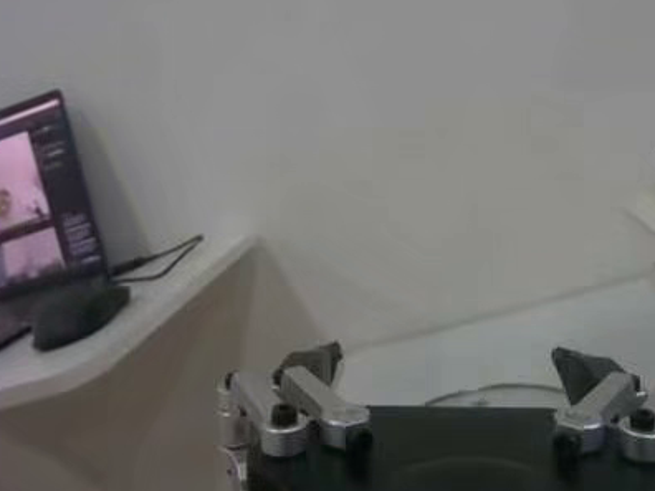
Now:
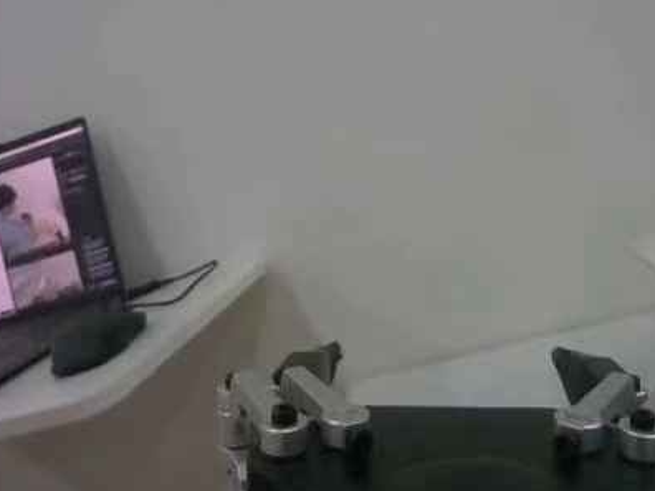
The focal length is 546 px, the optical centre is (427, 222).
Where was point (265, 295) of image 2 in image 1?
[253, 267]
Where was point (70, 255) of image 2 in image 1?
[50, 232]
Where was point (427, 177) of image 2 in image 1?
[414, 146]
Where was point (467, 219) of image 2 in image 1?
[455, 188]
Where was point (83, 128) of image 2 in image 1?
[59, 101]
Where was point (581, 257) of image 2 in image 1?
[570, 224]
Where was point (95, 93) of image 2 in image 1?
[70, 64]
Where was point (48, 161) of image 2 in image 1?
[24, 136]
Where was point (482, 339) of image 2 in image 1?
[472, 309]
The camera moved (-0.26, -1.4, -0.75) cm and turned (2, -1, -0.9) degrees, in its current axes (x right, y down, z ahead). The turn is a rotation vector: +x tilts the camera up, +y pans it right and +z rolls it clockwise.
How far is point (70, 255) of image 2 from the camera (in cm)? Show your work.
Match in image 1: (50, 232)
Lens distortion: small
With the camera's turn undone = (50, 232) rotated by (-2, 1, 0.9) degrees = (63, 245)
Parallax in y = 245 - 255 = -10 px
Pixels from centre = 245 - 222 = 23 px
Depth = (focal length * move down - pixels from centre * move ahead) / parallax = (546 * (-1.4) - 23 * (-0.75)) / (-10) = (-764.4 - (-17.25)) / (-10) = -747.15 / (-10) = 74.7 cm
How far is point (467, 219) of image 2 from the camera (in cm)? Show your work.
Match in image 1: (455, 188)
Lens distortion: small
With the camera's turn undone = (455, 188) rotated by (-2, 1, 0.9) degrees = (465, 208)
Parallax in y = 208 - 219 = -11 px
Pixels from centre = 208 - 222 = -14 px
Depth = (focal length * move down - pixels from centre * move ahead) / parallax = (546 * (-1.4) - (-14) * (-0.75)) / (-11) = (-764.4 - 10.5) / (-11) = -774.9 / (-11) = 70.4 cm
